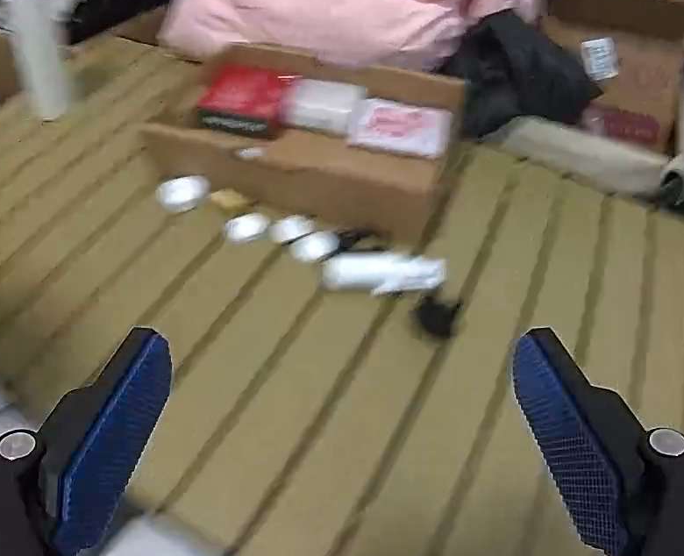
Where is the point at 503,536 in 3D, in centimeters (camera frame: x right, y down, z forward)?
(11.3, 18.8, 34.4)

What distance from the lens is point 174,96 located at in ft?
1.887

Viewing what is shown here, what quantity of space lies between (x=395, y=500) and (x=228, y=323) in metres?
0.202

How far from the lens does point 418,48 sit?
2.014ft

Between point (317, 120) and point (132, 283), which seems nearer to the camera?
point (132, 283)

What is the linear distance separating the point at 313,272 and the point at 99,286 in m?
0.202

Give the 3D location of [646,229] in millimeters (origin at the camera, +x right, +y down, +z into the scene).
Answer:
(345, -44, 543)

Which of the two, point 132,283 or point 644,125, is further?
point 644,125

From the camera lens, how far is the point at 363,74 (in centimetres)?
62.2

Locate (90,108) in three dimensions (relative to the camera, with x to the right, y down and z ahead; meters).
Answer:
(-0.349, -0.223, 0.661)

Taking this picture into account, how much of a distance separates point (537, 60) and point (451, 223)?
228mm

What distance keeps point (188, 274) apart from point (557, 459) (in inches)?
17.07

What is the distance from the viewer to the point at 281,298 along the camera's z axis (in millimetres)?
474

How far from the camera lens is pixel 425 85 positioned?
605mm

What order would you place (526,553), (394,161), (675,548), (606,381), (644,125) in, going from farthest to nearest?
(644,125) → (394,161) → (606,381) → (526,553) → (675,548)

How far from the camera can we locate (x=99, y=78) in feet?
2.339

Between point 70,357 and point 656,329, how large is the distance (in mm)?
532

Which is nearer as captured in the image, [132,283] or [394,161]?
[132,283]

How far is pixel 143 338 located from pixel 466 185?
1.702ft

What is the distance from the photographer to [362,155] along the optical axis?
1.970ft

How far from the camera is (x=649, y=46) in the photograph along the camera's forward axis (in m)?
0.613

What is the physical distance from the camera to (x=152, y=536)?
0.342 m

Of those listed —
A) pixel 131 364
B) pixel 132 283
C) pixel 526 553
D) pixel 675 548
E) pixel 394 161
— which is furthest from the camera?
pixel 394 161
